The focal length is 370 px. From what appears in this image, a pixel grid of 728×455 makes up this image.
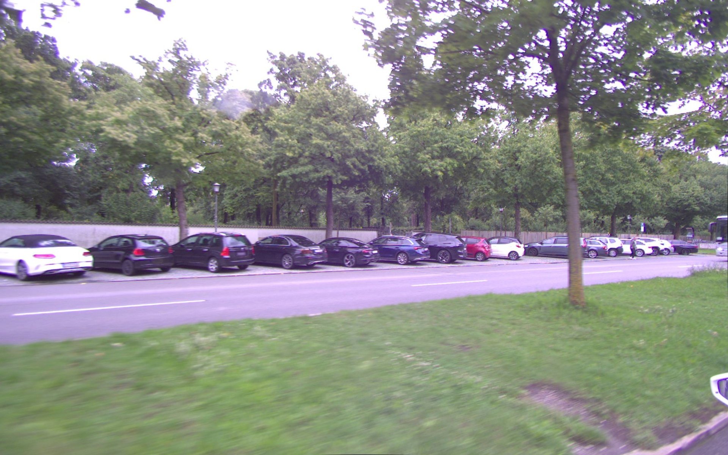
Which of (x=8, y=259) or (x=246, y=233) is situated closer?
(x=8, y=259)

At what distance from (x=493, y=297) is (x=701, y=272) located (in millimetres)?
10847

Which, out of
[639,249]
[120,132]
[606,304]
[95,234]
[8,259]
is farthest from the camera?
[639,249]

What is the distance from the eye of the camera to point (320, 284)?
11174 mm

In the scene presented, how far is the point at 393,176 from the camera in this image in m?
25.4

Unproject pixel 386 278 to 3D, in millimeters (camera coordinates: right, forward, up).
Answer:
(667, 12719, -1573)

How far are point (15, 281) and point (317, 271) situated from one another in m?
9.72

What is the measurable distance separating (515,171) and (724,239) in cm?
1513

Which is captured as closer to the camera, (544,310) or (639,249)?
(544,310)

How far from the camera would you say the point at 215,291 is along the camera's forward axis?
9.61 metres

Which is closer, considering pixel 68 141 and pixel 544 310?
pixel 544 310

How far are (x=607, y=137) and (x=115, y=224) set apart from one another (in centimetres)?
2899

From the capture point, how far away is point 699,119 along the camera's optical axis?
8.94 metres

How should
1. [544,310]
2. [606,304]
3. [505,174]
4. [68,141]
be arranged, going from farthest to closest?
[505,174], [68,141], [606,304], [544,310]

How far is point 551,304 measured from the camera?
20.4 ft

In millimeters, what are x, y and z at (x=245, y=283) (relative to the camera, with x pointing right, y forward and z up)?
(-3655, 11250, -1553)

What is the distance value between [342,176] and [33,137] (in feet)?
42.6

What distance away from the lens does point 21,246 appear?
1233 cm

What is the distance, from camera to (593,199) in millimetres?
31469

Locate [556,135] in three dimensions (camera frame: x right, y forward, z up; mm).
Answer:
(3136, 6187, 1515)

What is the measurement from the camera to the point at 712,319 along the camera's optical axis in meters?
5.75

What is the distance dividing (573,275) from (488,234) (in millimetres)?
41462

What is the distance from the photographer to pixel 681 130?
917cm
